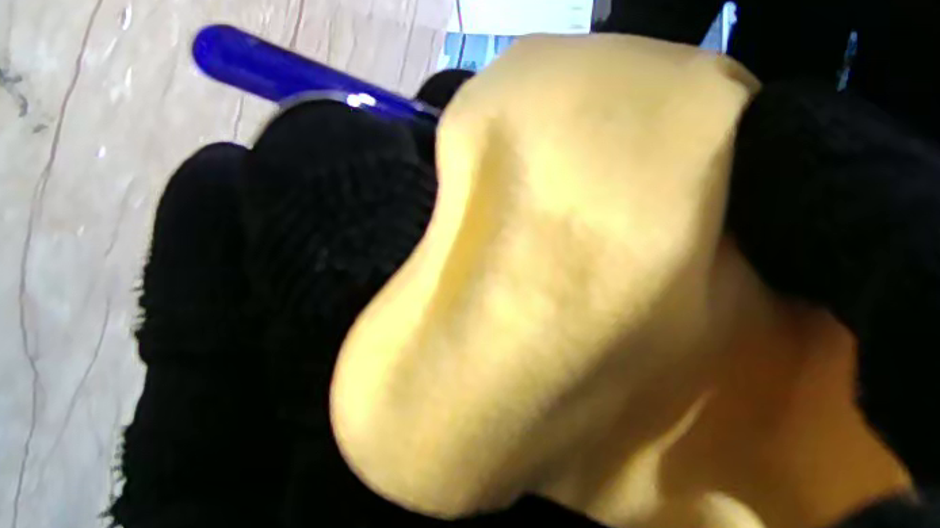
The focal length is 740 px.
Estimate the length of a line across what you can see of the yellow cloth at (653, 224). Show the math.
Physical span ≈ 5.7 cm
Endpoints: (605, 521), (683, 48)
Apparent span = √((683 - 605)² + (521 - 48)²) = 479 px
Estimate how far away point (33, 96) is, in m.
0.21
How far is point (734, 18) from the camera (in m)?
0.14
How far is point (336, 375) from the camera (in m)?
0.07
